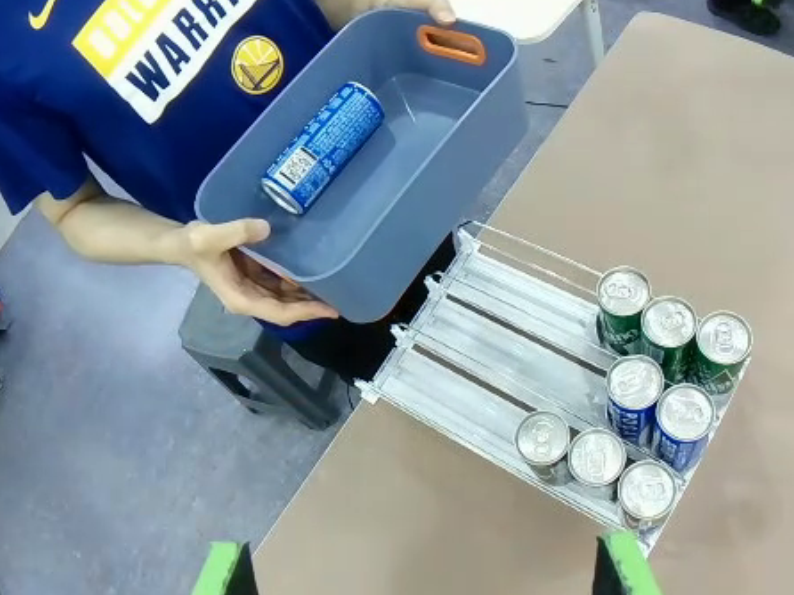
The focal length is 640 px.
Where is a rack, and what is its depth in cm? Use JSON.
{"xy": [501, 344], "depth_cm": 74.7}
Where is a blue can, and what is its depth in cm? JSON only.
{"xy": [346, 122], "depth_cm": 57.2}
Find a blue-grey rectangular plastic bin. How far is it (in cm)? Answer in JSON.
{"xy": [445, 84], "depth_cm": 60.9}
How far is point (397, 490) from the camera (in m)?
0.719
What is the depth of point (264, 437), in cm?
183.5
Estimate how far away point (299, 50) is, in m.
0.651
